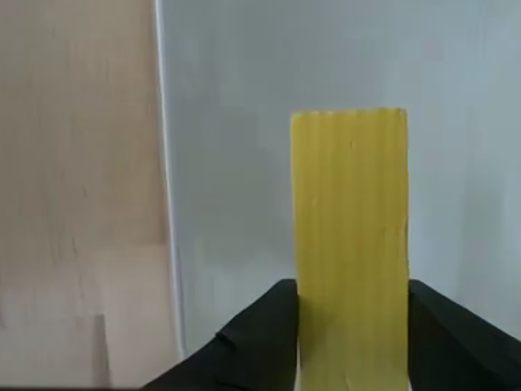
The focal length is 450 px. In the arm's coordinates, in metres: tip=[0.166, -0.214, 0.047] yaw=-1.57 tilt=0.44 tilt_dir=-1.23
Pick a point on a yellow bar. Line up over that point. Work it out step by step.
Yellow bar: at (348, 250)
Spot straight below the gripper: (355, 303)
Error right in the picture ≈ -0.008 m
Error up in the picture ≈ 0.017 m
Picture right, in the arm's axes = (cos(yaw), sin(yaw)) = (cos(-1.57), sin(-1.57)) = (0.001, -1.000)
Picture up, in the arm's axes = (-sin(yaw), cos(yaw)) = (1.000, 0.001)
Move = error right × picture right + error up × picture up = -0.008 × (0.001, -1.000) + 0.017 × (1.000, 0.001) = (0.017, 0.008) m
Target = tip + move = (0.166, -0.214) + (0.017, 0.008) = (0.183, -0.206) m
Length of the move = √(0.017² + 0.008²) = 0.019 m
Lined up before the move (within 0.02 m)? 0.019 < 0.02, so yes
